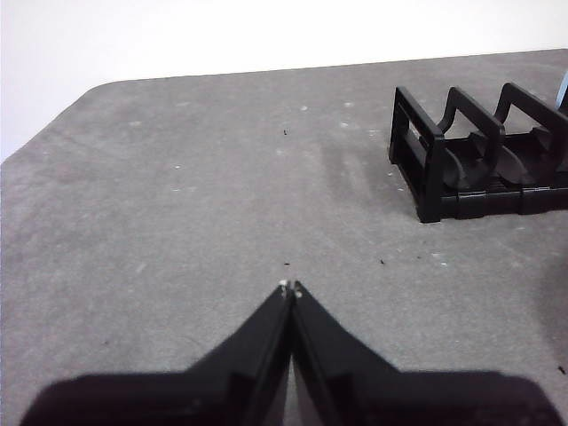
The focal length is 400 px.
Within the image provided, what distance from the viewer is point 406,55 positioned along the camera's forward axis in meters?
0.732

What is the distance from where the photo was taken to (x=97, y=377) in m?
0.057

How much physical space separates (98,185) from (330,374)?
0.418m

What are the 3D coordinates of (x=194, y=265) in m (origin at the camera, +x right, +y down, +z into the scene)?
(-0.075, 0.041, 0.317)

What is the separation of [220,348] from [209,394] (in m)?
0.035

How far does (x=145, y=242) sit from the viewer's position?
34.4 centimetres

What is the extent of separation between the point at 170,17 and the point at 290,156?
408 mm

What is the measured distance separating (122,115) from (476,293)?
21.00 inches

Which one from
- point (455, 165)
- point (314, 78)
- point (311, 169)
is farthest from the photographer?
point (314, 78)

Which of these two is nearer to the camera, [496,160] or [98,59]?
[496,160]

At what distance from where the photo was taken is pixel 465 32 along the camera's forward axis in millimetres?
711

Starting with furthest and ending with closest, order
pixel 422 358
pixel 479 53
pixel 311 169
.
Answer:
pixel 479 53 > pixel 311 169 > pixel 422 358

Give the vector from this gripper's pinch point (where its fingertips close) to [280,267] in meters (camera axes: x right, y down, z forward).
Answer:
(-0.008, 0.015, 0.176)

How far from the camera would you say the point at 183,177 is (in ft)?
1.424

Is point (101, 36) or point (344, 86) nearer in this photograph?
point (344, 86)

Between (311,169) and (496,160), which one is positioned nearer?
(496,160)

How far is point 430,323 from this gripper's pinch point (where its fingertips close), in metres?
0.159

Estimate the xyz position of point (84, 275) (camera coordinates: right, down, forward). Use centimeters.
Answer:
(-16.1, 4.8, 31.6)

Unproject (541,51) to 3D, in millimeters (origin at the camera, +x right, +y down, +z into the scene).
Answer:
(448, -291, 721)

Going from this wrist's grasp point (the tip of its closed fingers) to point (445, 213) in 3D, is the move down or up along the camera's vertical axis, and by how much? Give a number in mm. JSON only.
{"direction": "up", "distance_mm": 27}

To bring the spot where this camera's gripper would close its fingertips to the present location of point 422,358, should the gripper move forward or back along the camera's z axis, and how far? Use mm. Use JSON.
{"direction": "forward", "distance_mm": 104}

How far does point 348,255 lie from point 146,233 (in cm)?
17.7

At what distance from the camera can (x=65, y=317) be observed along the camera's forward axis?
283mm

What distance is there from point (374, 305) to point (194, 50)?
611mm

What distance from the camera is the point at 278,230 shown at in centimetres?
34.7

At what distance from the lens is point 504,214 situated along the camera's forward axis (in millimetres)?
343

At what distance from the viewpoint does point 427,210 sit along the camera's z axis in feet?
1.102
